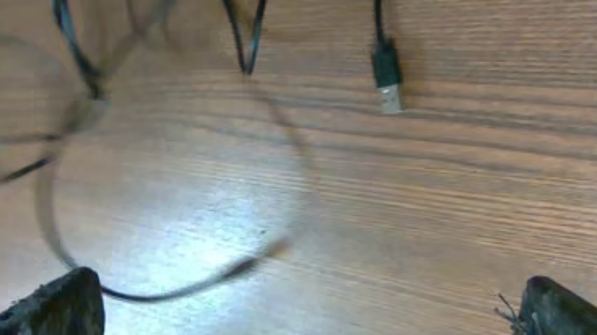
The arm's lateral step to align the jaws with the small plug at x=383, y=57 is 3.0 centimetres to the right.
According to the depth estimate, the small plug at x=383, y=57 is 24.7 centimetres from the camera.
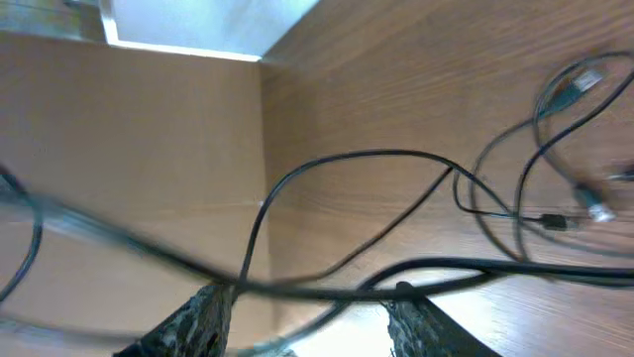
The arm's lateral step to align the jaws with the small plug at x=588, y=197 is 23.4 centimetres to the right.
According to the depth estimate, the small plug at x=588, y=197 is 27.2 centimetres from the camera.
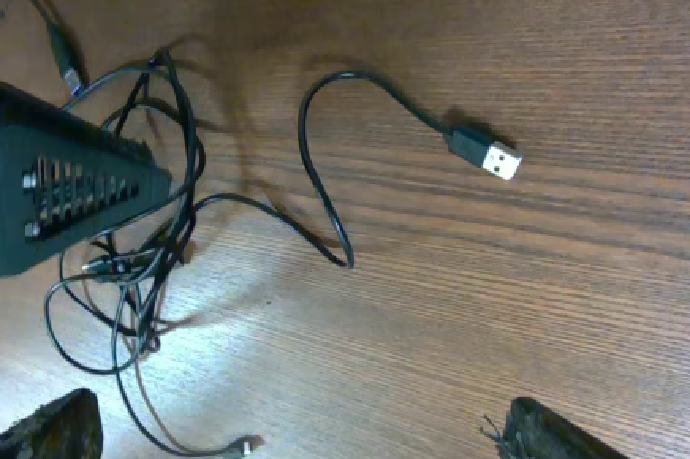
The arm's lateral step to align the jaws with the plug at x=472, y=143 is 6.8 centimetres to the right.
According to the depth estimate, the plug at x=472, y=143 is 21.6 centimetres from the camera.
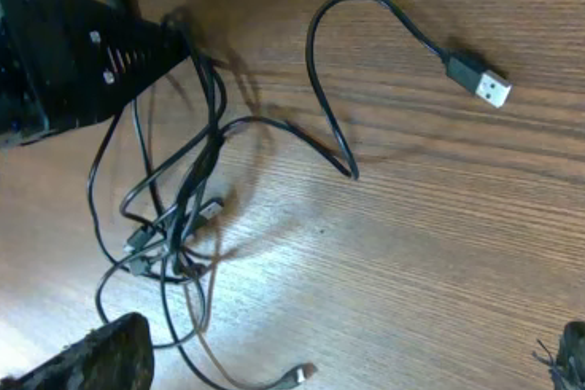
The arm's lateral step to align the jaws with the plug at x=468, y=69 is 4.7 centimetres to the right.
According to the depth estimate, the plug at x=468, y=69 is 22.7 centimetres from the camera.
